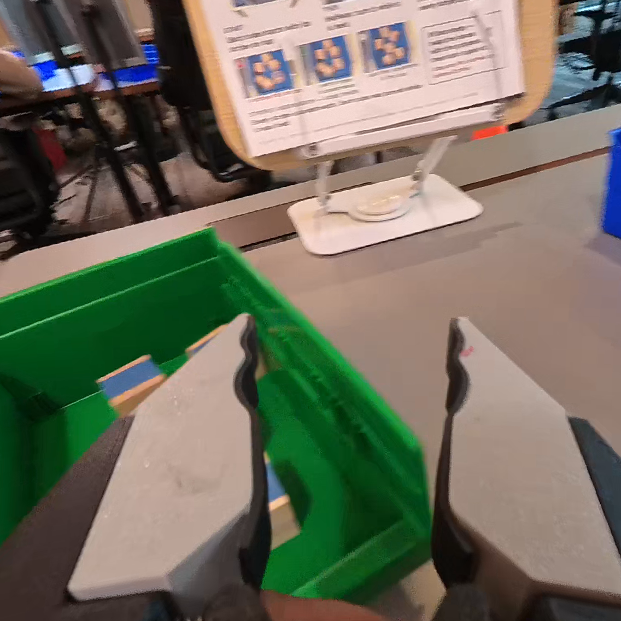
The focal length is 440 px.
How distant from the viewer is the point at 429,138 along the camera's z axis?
1.490 ft

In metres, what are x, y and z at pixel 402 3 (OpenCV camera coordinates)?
(0.088, -0.271, 0.423)

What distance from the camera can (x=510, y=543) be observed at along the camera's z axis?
0.060 meters

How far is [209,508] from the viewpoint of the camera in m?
0.071

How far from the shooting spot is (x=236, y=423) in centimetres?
8.9

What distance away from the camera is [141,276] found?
380mm

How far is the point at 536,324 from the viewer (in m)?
0.367

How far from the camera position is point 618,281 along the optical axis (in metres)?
0.394

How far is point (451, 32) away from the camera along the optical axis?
1.423 ft

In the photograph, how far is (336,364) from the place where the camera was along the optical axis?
8.95 inches

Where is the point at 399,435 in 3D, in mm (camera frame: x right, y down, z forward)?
(40, 56, 183)
